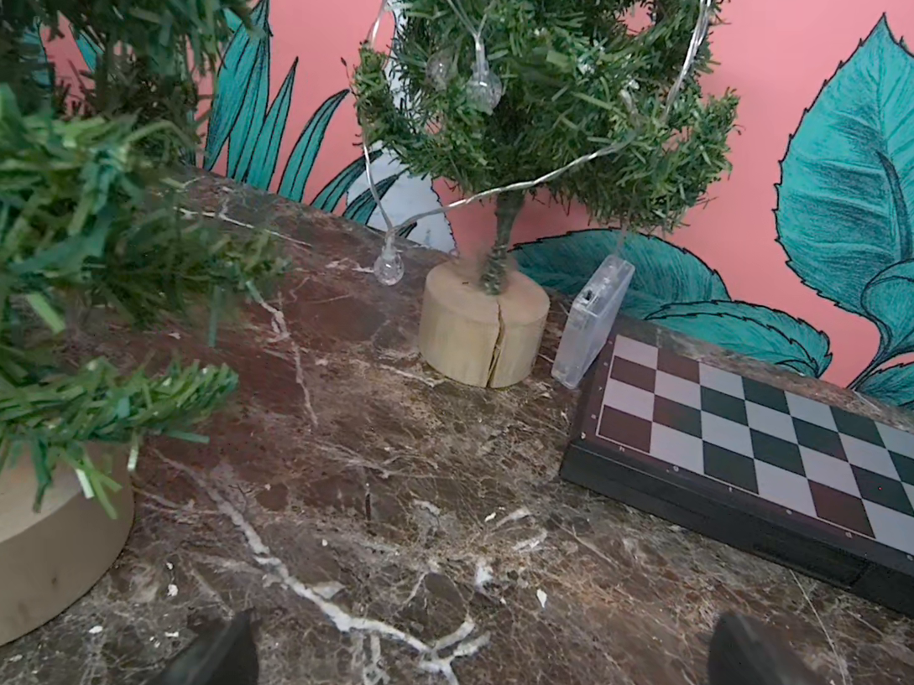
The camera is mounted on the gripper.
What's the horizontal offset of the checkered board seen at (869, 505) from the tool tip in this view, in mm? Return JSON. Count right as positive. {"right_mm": 233}
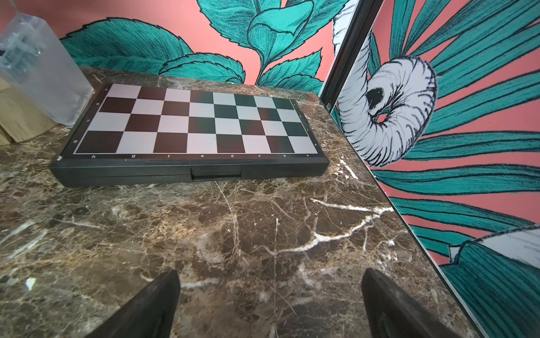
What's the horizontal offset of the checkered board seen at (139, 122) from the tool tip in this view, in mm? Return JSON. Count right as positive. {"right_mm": -149}
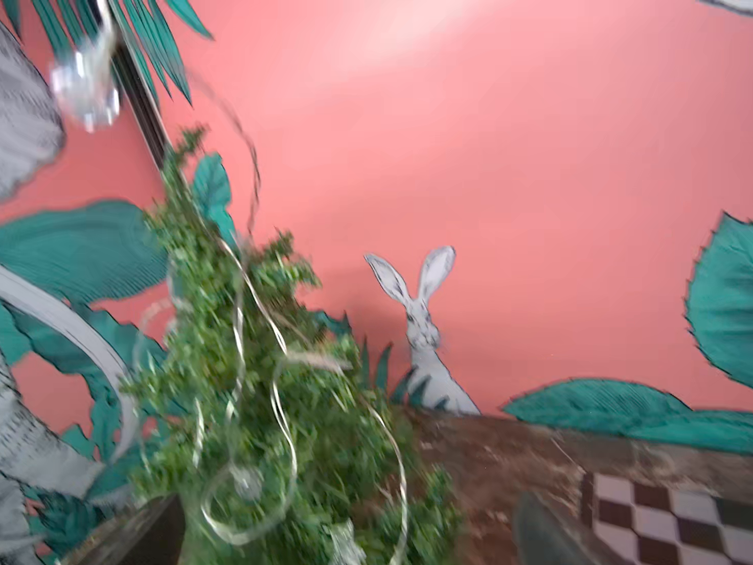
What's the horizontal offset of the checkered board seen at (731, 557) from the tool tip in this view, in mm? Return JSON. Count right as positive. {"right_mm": 345}
